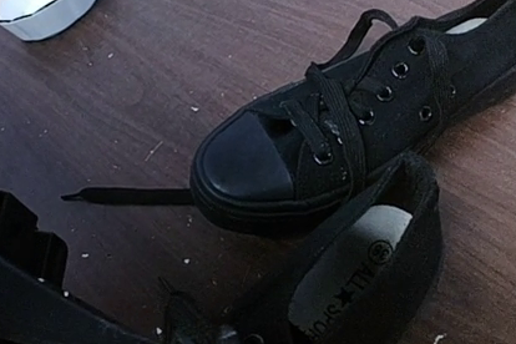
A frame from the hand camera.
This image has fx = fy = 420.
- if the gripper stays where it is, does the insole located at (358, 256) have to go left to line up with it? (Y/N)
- Y.
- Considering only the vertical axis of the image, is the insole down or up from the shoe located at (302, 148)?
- Down.
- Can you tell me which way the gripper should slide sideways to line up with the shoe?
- Right.
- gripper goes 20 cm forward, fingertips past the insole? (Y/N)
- Y.
